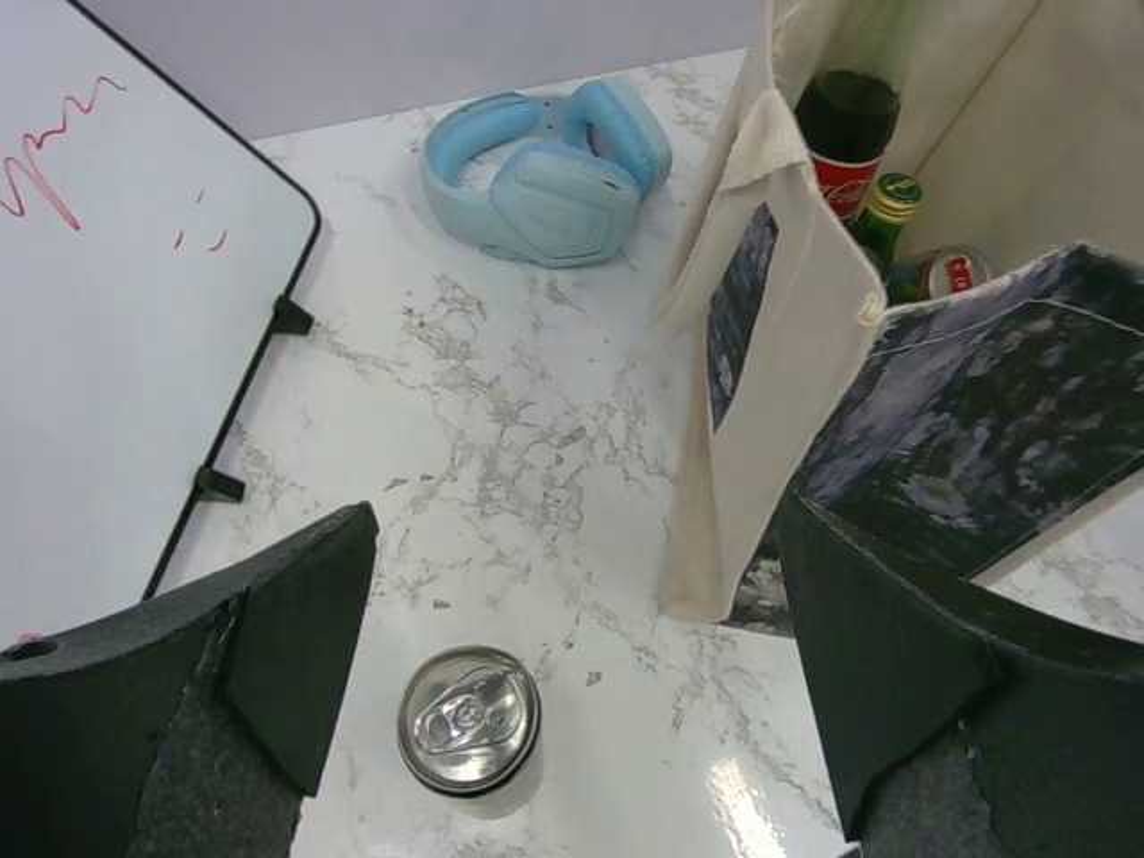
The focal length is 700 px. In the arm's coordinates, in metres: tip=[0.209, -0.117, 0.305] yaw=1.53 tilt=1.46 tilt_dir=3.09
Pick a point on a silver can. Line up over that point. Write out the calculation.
Silver can: pixel (471, 701)
Spot straight below the gripper: (541, 746)
Gap right in the picture ≈ -0.031 m
Gap up in the picture ≈ -0.005 m (measured parallel to the ground, though from here the point appears above the landing spot)
Picture right, in the arm's axes = (cos(yaw), sin(yaw)) = (cos(1.53), sin(1.53)) = (0.041, 0.999)
Picture up, in the arm's axes = (-sin(yaw), cos(yaw)) = (-0.999, 0.041)
Move = gap right × picture right + gap up × picture up = -0.031 × (0.041, 0.999) + (-0.005) × (-0.999, 0.041) = (0.004, -0.031) m
New position = tip + move = (0.209, -0.117) + (0.004, -0.031) = (0.213, -0.148) m
Distance to move = √(0.004² + (-0.031)²) = 0.031 m
Lined up before moving (within 0.02 m)? 0.031 ≥ 0.02, so no
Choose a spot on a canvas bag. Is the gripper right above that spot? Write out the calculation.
Canvas bag: pixel (1019, 134)
Spot straight below the gripper: (541, 746)
Gap right in the picture ≈ 0.279 m
Gap up in the picture ≈ 0.320 m
Picture right, in the arm's axes = (cos(yaw), sin(yaw)) = (cos(1.53), sin(1.53)) = (0.041, 0.999)
Picture up, in the arm's axes = (-sin(yaw), cos(yaw)) = (-0.999, 0.041)
Move = gap right × picture right + gap up × picture up = 0.279 × (0.041, 0.999) + 0.320 × (-0.999, 0.041) = (-0.308, 0.292) m
New position = tip + move = (0.209, -0.117) + (-0.308, 0.292) = (-0.099, 0.175) m
Distance to move = √((-0.308)² + 0.292²) = 0.424 m
Lined up (within 0.02 m)? 0.424 ≥ 0.02, so no
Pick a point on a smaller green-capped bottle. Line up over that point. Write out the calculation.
Smaller green-capped bottle: pixel (896, 195)
Spot straight below the gripper: (541, 746)
Gap right in the picture ≈ 0.182 m
Gap up in the picture ≈ 0.251 m
Picture right, in the arm's axes = (cos(yaw), sin(yaw)) = (cos(1.53), sin(1.53)) = (0.041, 0.999)
Picture up, in the arm's axes = (-sin(yaw), cos(yaw)) = (-0.999, 0.041)
Move = gap right × picture right + gap up × picture up = 0.182 × (0.041, 0.999) + 0.251 × (-0.999, 0.041) = (-0.243, 0.192) m
New position = tip + move = (0.209, -0.117) + (-0.243, 0.192) = (-0.034, 0.075) m
Distance to move = √((-0.243)² + 0.192²) = 0.310 m
Lined up before moving (within 0.02 m)? 0.310 ≥ 0.02, so no
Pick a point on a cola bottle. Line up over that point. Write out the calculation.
Cola bottle: pixel (848, 106)
Spot straight below the gripper: (541, 746)
Gap right in the picture ≈ 0.162 m
Gap up in the picture ≈ 0.312 m
Picture right, in the arm's axes = (cos(yaw), sin(yaw)) = (cos(1.53), sin(1.53)) = (0.041, 0.999)
Picture up, in the arm's axes = (-sin(yaw), cos(yaw)) = (-0.999, 0.041)
Move = gap right × picture right + gap up × picture up = 0.162 × (0.041, 0.999) + 0.312 × (-0.999, 0.041) = (-0.305, 0.175) m
New position = tip + move = (0.209, -0.117) + (-0.305, 0.175) = (-0.096, 0.058) m
Distance to move = √((-0.305)² + 0.175²) = 0.352 m
Lined up before moving (within 0.02 m)? 0.352 ≥ 0.02, so no
